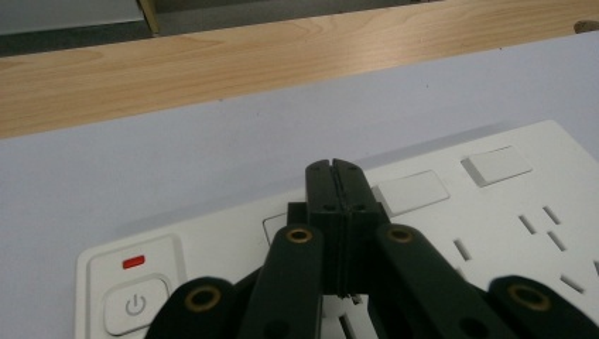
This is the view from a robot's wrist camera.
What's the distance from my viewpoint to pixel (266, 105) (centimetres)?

Roughly 17.7 centimetres.

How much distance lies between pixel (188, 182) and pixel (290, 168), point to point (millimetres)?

Roughly 49 millimetres.

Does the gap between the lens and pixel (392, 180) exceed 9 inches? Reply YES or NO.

NO.

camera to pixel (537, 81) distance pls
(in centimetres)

Roughly 20.5 centimetres.

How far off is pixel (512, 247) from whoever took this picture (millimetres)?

Roughly 113 millimetres.

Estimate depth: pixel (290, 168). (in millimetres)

Roughly 154 millimetres.

